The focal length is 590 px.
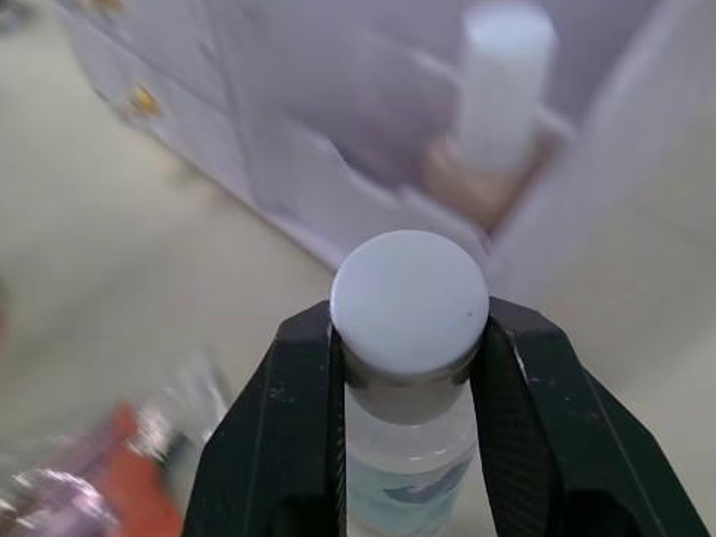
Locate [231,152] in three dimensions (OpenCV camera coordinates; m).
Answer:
(-0.054, -0.049, 0.249)

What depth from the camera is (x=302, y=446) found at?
0.062m

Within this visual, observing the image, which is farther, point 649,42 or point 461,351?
point 649,42

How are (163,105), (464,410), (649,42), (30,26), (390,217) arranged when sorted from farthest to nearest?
(30,26)
(163,105)
(390,217)
(649,42)
(464,410)

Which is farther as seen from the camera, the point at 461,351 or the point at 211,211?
the point at 211,211

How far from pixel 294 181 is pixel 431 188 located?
0.065 meters

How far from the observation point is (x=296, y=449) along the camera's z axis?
0.204ft

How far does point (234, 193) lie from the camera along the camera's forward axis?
0.278 m

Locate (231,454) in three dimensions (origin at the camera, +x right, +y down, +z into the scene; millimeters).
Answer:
(-13, 20, 63)

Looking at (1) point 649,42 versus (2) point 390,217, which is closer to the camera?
(1) point 649,42

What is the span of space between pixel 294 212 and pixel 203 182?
0.214ft

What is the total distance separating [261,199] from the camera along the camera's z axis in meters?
0.262

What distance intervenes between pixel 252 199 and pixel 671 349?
0.184 meters

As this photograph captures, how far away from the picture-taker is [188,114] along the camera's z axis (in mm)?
254

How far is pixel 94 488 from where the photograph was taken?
19.7cm

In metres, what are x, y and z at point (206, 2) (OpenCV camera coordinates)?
(-0.048, -0.085, 0.185)

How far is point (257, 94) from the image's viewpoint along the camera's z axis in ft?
0.706

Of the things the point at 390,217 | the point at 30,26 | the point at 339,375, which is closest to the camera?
the point at 339,375

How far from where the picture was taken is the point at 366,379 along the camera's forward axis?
0.086m

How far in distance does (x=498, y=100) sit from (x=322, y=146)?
0.226ft

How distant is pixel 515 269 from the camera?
188mm

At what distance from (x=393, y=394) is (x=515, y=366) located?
0.069ft

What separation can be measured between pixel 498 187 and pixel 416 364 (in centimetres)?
11.7
